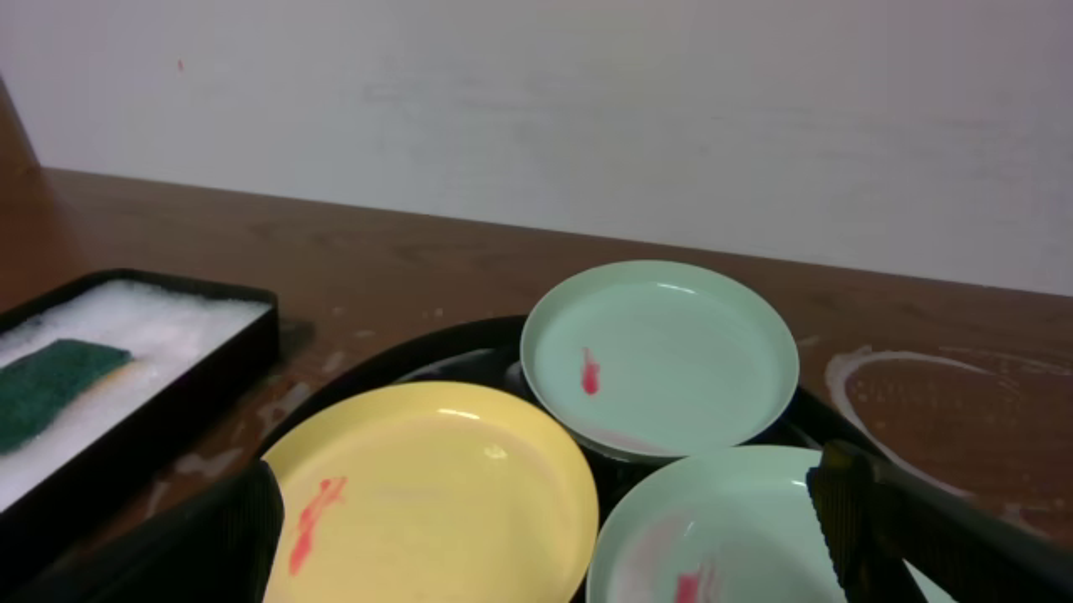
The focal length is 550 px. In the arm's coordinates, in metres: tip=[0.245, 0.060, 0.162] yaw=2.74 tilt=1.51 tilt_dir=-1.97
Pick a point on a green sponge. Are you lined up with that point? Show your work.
Green sponge: pixel (51, 376)
Spot straight below the gripper: below the image
Gap right in the image ≈ -0.313 m
Gap up in the image ≈ 0.218 m
Image right, in the arm's axes = (cos(yaw), sin(yaw)) = (cos(2.74), sin(2.74)) = (-0.920, 0.391)
Image up, in the arm's axes = (-sin(yaw), cos(yaw)) = (-0.391, -0.920)
Move = gap right · image right + gap up · image up = -0.313 · (-0.920, 0.391) + 0.218 · (-0.391, -0.920) = (0.203, -0.323) m
Target = tip + move = (0.245, 0.060) + (0.203, -0.323) = (0.448, -0.263) m
Length of the move = √(0.203² + (-0.323)²) = 0.381 m
Lined up (within 0.02 m)? 0.381 ≥ 0.02, so no
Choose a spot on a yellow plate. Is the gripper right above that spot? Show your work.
Yellow plate: pixel (433, 476)
Spot straight below the gripper: below the image
Gap right in the image ≈ -0.054 m
Gap up in the image ≈ 0.156 m
Image right, in the arm's axes = (cos(yaw), sin(yaw)) = (cos(2.74), sin(2.74)) = (-0.920, 0.391)
Image up, in the arm's axes = (-sin(yaw), cos(yaw)) = (-0.391, -0.920)
Move = gap right · image right + gap up · image up = -0.054 · (-0.920, 0.391) + 0.156 · (-0.391, -0.920) = (-0.011, -0.165) m
Target = tip + move = (0.245, 0.060) + (-0.011, -0.165) = (0.234, -0.105) m
Length of the move = √((-0.011)² + (-0.165)²) = 0.165 m
Lined up (within 0.02 m)? 0.165 ≥ 0.02, so no
